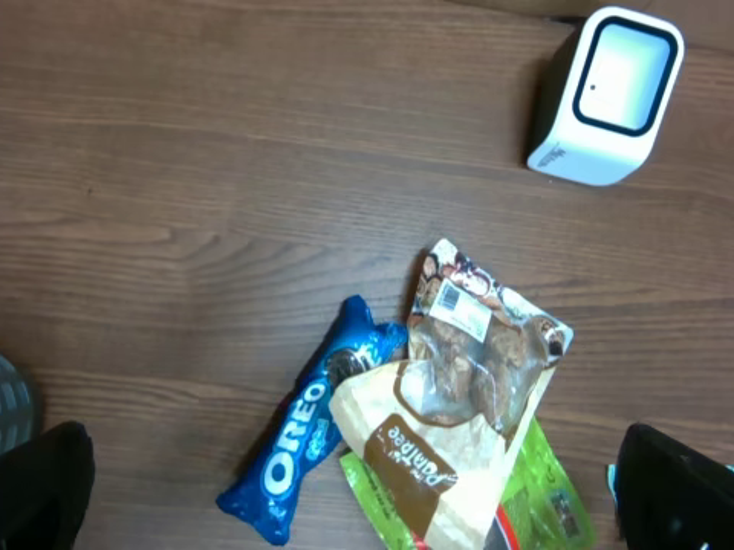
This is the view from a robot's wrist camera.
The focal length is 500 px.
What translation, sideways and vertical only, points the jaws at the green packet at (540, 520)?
Shift it 6.2 inches to the right and 11.1 inches down.
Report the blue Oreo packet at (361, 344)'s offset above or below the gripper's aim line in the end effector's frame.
The gripper's vertical error to the blue Oreo packet at (361, 344), expressed in its own frame, is 5.7 inches down.
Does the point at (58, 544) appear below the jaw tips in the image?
Yes.
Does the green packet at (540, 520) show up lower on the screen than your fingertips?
Yes.
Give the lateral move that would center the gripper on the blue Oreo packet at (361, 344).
Maybe 0.4 inches to the right.
